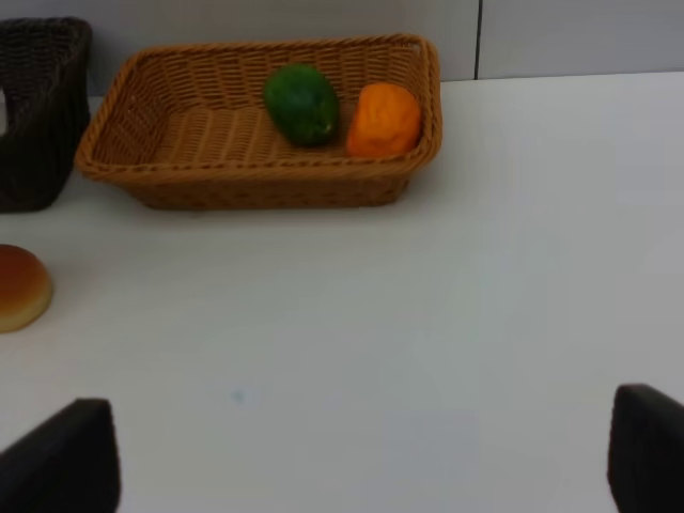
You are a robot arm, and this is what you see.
Looking through the camera, the spot at pixel (319, 211) is about 57.8 centimeters away.
From where the picture was taken, the spot at pixel (190, 437) is about 43.6 centimeters away.
How much farther the spot at pixel (6, 145) is than the spot at pixel (624, 360) from the camera: 7.8 centimeters.
Of the spot at pixel (346, 112) and the spot at pixel (299, 372), the one with the larger depth is the spot at pixel (346, 112).
